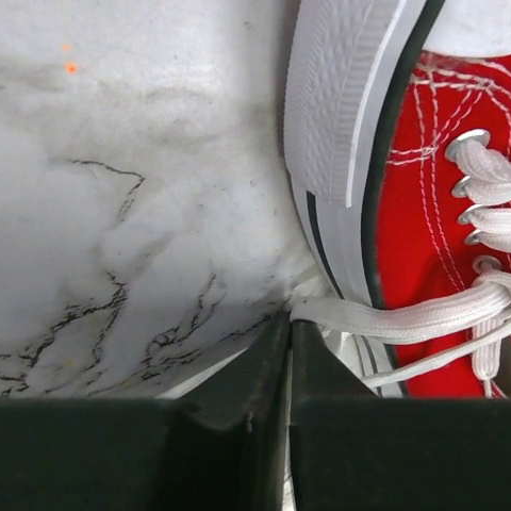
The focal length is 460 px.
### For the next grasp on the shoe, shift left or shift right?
right

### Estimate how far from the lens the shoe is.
~8.6 cm

